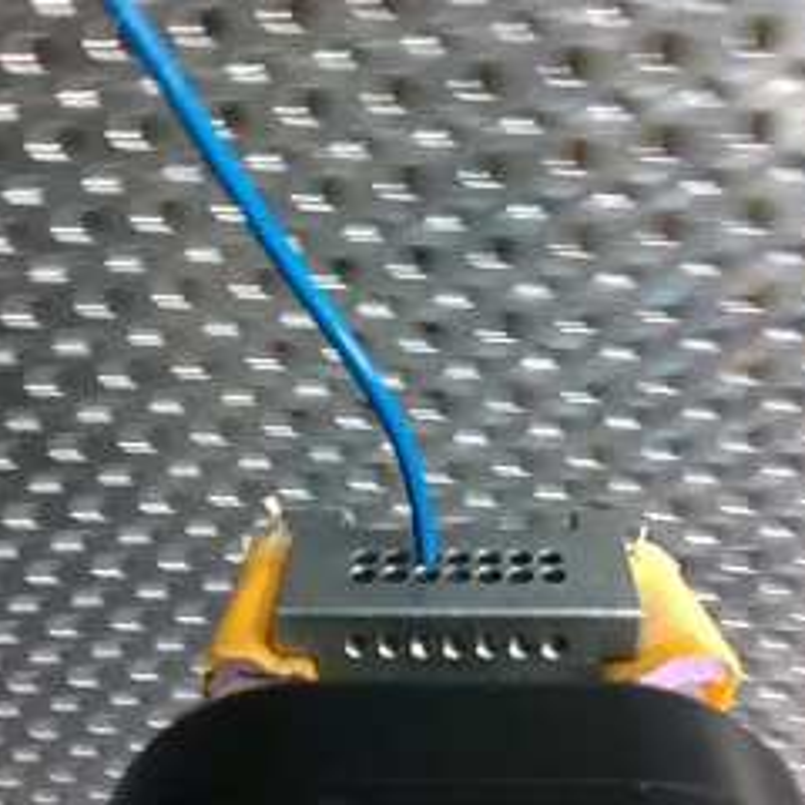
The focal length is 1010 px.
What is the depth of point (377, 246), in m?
0.25
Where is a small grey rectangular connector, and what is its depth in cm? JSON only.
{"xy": [521, 612], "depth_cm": 12.0}
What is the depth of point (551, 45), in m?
0.22
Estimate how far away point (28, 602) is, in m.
0.31
